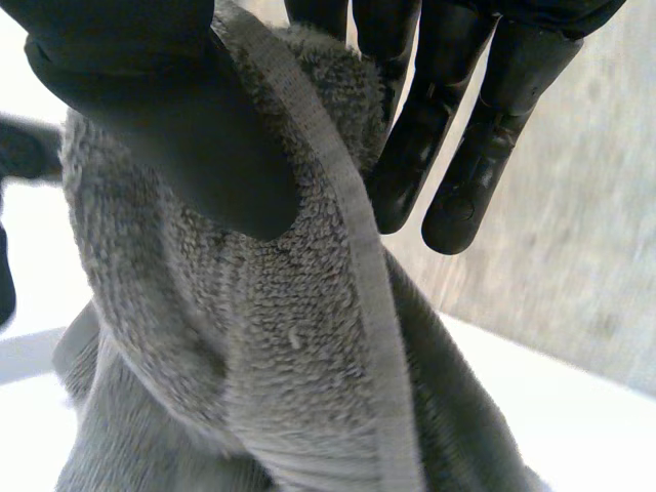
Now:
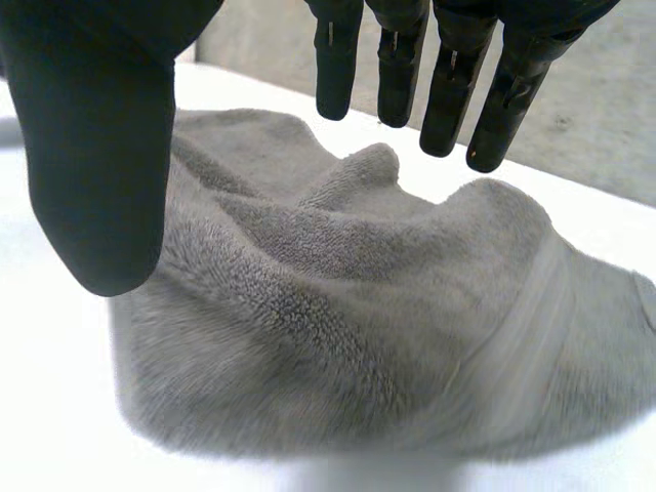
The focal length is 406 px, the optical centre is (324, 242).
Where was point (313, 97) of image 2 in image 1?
hidden
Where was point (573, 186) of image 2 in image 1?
[636, 401]
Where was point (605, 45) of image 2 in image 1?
[648, 243]
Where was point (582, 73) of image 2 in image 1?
[626, 269]
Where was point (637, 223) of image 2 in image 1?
out of view
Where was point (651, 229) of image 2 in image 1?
out of view
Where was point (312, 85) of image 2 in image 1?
hidden
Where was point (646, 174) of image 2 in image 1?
out of view
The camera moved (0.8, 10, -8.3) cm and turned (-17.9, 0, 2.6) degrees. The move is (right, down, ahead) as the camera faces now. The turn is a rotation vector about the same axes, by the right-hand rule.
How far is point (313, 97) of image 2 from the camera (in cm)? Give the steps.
Match in image 1: hidden, so can't triangulate
Estimated depth ~ 80.7 cm
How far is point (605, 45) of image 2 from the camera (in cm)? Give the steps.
Match in image 1: (648, 243)
Lens distortion: small
With the camera's turn undone = (648, 243) rotated by (17.9, 0, -2.6) degrees = (663, 96)
Shift in x = 663 - 605 = 58 px
Pixels from centre = 663 - 324 = 339 px
Depth = (focal length * move right - pixels from centre * move ahead) / shift = (406 * 0.8 - 339 * (-8.3)) / 58 = (324.8 - (-2813.7)) / 58 = 3138.5 / 58 = 54.1 cm
